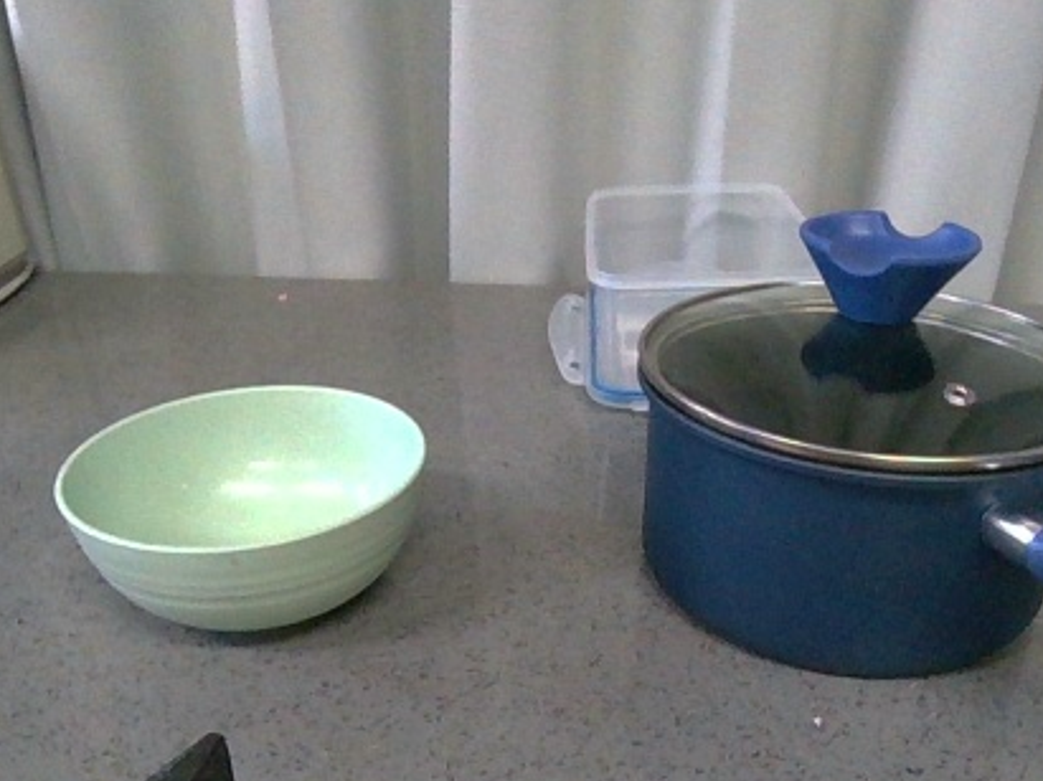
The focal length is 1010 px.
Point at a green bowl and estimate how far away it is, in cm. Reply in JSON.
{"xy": [237, 510], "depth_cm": 43.0}
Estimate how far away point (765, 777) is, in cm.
31.0
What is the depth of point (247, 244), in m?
0.764
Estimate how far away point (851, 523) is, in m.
0.315
